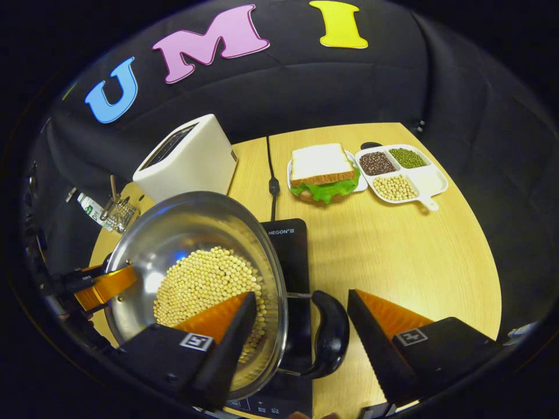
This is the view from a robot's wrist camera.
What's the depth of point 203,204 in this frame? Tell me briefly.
Around 19.1 centimeters.
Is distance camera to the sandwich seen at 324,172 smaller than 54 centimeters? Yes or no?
Yes
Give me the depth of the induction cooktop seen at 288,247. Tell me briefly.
Roughly 21.2 centimeters from the viewpoint.
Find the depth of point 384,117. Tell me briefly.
Close to 55.0 centimeters.
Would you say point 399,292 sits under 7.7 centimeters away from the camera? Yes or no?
No
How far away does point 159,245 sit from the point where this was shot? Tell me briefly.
I'd estimate 21.4 centimeters.
